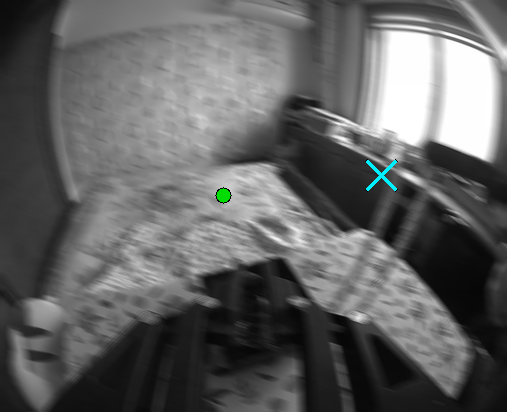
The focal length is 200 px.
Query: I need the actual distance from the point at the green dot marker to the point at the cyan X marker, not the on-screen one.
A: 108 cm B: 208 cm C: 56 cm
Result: A
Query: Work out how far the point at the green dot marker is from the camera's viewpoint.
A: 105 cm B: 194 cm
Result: A
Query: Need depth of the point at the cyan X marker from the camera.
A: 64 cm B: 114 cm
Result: B
